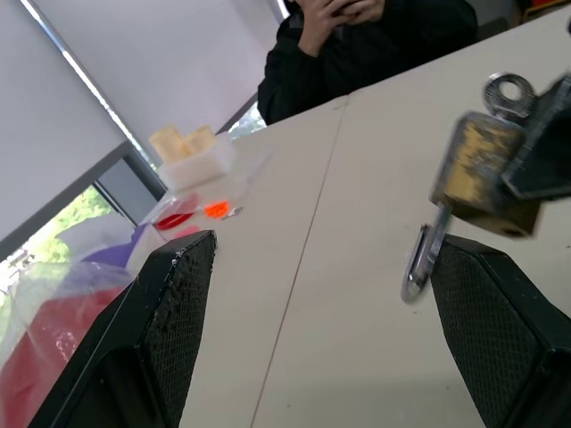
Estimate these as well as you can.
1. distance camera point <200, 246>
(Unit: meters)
0.088 m
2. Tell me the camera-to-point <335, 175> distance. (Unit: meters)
0.428 m
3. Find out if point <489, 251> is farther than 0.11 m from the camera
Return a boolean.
false
